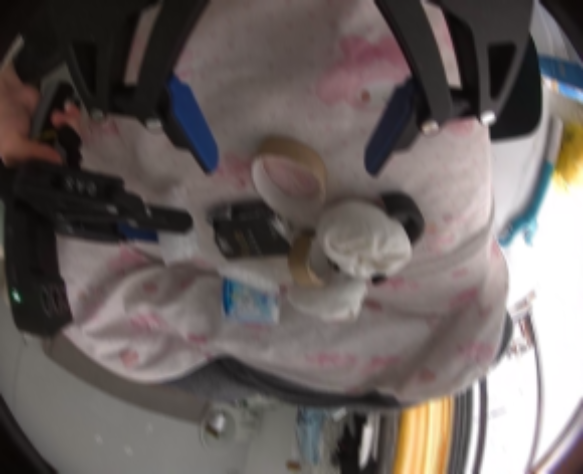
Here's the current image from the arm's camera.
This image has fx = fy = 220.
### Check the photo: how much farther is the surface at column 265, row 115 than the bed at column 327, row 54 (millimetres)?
Approximately 31 millimetres

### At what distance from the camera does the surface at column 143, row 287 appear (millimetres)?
Approximately 265 millimetres

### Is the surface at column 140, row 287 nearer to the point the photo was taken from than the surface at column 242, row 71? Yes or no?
No

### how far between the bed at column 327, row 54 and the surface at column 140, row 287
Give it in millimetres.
Approximately 342 millimetres

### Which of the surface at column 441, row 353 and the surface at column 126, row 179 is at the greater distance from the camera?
The surface at column 441, row 353

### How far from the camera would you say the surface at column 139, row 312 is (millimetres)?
Approximately 258 millimetres

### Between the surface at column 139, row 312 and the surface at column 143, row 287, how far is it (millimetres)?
Approximately 40 millimetres

